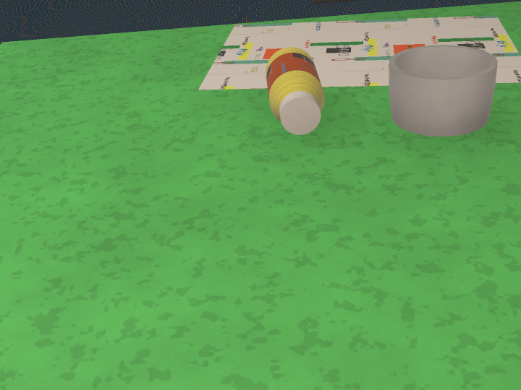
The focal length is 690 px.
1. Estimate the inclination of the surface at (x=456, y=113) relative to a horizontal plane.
about 86 degrees
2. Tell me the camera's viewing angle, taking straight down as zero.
about 61 degrees
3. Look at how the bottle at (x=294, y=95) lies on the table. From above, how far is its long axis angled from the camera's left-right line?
about 88 degrees
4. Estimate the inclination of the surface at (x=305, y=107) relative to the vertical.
about 0 degrees
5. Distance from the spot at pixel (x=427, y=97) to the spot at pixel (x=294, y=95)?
about 9.6 cm
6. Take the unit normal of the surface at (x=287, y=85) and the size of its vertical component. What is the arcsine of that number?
about 57 degrees
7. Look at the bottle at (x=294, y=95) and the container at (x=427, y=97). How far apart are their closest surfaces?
about 5.0 cm
